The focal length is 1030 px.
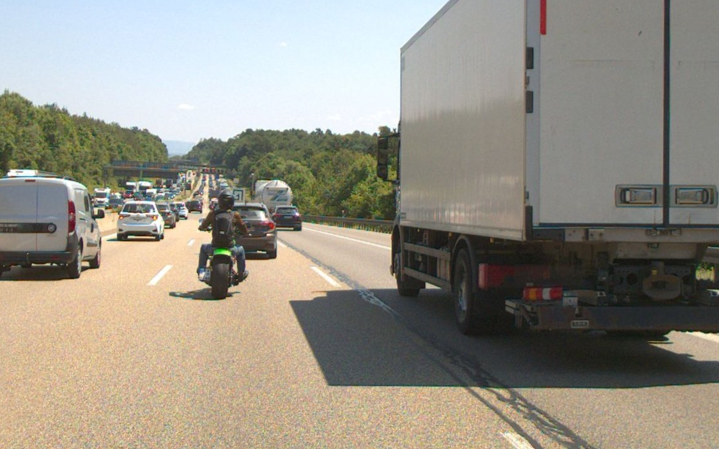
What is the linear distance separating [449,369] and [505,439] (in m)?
2.74

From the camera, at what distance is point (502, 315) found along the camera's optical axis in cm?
1149

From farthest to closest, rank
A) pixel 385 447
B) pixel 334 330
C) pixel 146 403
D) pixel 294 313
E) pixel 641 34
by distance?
1. pixel 294 313
2. pixel 334 330
3. pixel 641 34
4. pixel 146 403
5. pixel 385 447

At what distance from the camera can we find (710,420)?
24.9 feet

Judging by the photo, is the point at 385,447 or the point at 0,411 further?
the point at 0,411

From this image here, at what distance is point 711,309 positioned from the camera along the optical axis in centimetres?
962

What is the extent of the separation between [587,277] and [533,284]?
5.41ft

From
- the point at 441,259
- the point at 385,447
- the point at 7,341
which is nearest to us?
the point at 385,447

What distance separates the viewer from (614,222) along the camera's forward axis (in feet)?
29.9

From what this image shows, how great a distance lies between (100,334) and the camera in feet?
37.9

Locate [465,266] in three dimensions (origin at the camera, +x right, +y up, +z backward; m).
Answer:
(1.27, -0.47, -12.54)

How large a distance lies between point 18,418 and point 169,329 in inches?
196

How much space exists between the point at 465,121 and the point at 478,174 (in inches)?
32.3

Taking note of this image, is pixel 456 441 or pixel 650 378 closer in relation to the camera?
pixel 456 441

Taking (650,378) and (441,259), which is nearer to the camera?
(650,378)

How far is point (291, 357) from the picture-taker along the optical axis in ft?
33.1

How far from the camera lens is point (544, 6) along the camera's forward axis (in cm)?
900

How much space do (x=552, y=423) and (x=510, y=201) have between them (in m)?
3.22

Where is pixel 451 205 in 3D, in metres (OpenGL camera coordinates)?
(1.14, 0.22, -13.02)

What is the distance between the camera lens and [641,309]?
9366 millimetres

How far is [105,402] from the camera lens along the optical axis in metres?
7.74

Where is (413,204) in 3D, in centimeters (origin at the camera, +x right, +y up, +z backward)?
(82, 29, -1575)

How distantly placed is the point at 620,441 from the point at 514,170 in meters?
3.61
